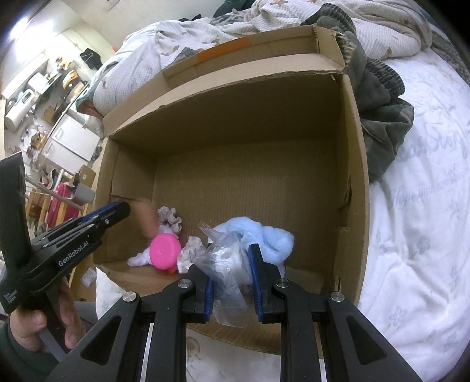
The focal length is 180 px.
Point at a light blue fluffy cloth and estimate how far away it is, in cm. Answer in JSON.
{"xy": [273, 238], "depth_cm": 13.9}
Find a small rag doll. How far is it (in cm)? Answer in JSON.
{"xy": [164, 250], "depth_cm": 20.2}
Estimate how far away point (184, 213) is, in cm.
24.6
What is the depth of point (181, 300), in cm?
7.0
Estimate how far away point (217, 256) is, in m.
0.096
